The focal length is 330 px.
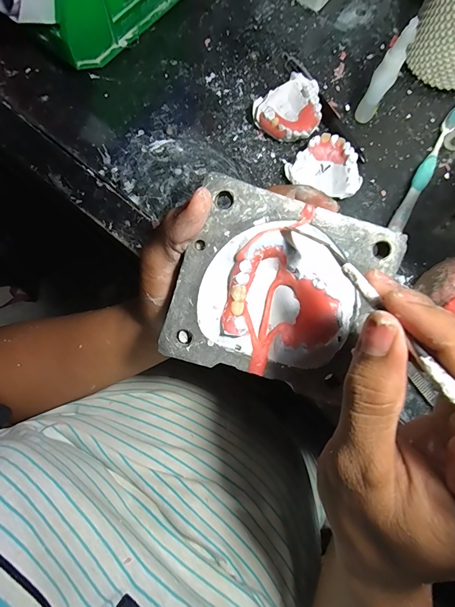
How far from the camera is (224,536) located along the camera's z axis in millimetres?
251

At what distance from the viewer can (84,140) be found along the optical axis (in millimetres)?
320

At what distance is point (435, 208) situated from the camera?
0.323 metres

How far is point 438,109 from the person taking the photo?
1.135 ft

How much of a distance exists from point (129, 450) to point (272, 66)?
0.398 meters

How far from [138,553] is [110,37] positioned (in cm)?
44.0

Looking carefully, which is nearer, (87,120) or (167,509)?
(167,509)

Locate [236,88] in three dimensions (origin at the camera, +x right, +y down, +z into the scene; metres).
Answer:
(0.010, -0.221, 0.340)

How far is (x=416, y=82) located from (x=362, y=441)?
39.0 cm

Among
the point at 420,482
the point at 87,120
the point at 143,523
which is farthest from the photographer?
the point at 87,120

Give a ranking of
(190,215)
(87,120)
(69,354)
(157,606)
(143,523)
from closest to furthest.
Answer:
(190,215) < (157,606) < (143,523) < (69,354) < (87,120)

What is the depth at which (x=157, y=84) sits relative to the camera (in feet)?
1.107

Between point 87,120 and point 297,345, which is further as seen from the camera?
point 87,120

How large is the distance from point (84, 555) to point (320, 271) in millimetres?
222

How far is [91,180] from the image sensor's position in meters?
0.315

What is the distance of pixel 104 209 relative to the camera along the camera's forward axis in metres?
0.311

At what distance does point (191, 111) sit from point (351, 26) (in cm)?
20.7

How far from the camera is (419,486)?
0.130 meters

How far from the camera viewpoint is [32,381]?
1.012ft

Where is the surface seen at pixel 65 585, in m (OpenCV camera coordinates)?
(-0.089, 0.154, 0.181)

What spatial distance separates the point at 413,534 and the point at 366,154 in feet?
1.051

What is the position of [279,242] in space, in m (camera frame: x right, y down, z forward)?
(0.031, -0.037, 0.200)

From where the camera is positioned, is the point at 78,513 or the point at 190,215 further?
the point at 78,513
